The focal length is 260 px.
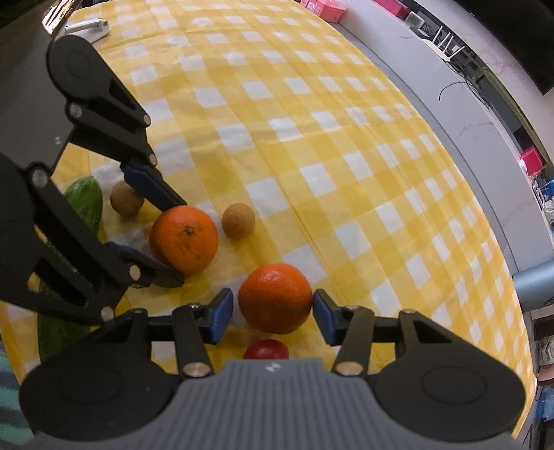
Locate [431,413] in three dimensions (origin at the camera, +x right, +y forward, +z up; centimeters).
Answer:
(3.3, 3.6, -3.9)

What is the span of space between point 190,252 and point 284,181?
0.111m

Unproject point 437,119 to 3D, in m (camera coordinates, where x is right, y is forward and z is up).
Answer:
(0.954, 1.248, 0.639)

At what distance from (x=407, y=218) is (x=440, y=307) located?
0.348ft

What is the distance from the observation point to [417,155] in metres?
0.312

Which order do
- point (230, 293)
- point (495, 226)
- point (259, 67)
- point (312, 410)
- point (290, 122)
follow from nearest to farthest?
1. point (312, 410)
2. point (230, 293)
3. point (290, 122)
4. point (259, 67)
5. point (495, 226)

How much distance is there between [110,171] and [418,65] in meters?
1.668

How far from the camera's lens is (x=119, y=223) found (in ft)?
0.548

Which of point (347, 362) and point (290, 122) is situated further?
point (290, 122)

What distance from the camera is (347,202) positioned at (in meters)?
0.238

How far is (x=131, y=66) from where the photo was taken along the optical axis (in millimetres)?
227

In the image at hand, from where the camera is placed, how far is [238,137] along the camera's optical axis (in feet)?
0.743

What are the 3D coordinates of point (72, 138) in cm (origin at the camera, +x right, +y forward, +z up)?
(-9.9, 9.3, 4.3)

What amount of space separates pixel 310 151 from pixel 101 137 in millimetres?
190

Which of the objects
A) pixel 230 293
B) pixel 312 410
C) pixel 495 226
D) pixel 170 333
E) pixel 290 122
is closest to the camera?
pixel 312 410

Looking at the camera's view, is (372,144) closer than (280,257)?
No

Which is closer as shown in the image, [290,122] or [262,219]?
[262,219]

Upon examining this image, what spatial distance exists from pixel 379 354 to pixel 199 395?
0.628 ft

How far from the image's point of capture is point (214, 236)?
0.158m

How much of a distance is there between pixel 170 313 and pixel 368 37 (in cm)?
189.1

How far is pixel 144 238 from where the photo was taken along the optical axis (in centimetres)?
17.0

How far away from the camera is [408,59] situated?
47.28 inches

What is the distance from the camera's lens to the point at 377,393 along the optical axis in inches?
1.81
